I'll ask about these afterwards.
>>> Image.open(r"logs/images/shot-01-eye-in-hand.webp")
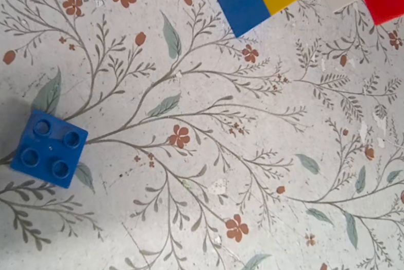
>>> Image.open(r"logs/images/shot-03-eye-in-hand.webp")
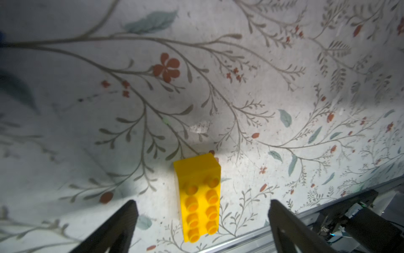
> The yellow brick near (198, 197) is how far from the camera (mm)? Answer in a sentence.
The depth is 101 millimeters.
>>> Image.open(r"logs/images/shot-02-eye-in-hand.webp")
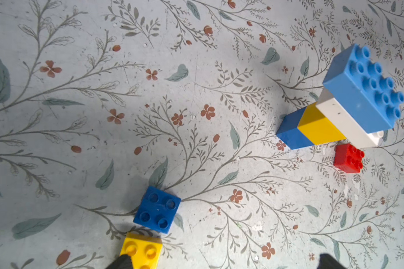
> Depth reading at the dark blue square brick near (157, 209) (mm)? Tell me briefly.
172 millimeters or so.
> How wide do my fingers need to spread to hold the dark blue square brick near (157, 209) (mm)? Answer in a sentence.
That'd be about 31 millimeters.
